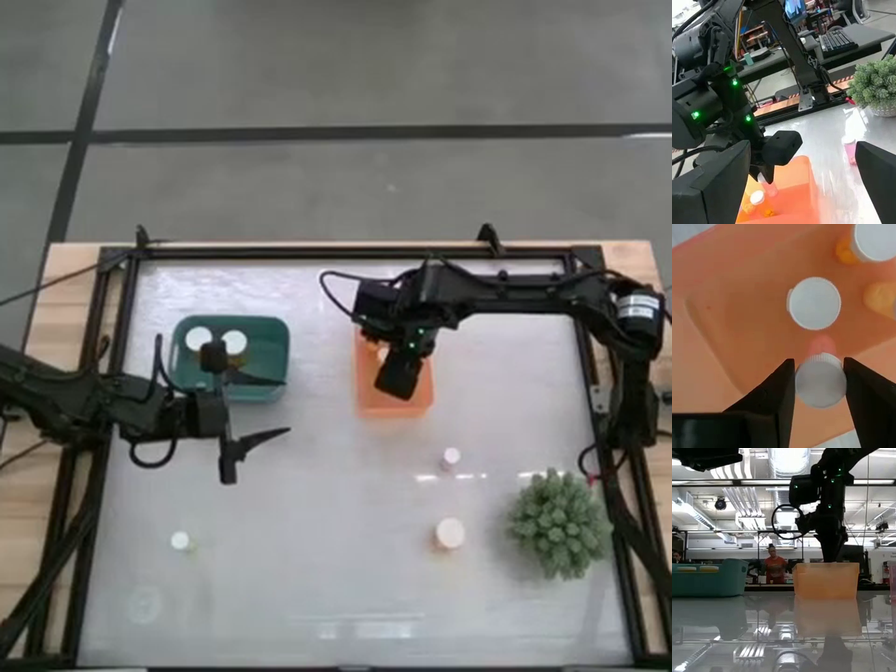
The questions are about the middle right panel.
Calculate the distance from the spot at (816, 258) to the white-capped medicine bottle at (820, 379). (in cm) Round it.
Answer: About 10 cm
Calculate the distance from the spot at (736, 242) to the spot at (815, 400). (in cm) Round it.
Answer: About 13 cm
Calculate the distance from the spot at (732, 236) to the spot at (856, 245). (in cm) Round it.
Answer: About 10 cm
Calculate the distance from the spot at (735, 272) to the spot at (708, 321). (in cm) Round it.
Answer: About 5 cm
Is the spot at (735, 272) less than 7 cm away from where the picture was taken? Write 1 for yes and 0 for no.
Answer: 0
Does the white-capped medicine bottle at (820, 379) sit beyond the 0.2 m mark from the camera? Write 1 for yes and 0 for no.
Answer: 0
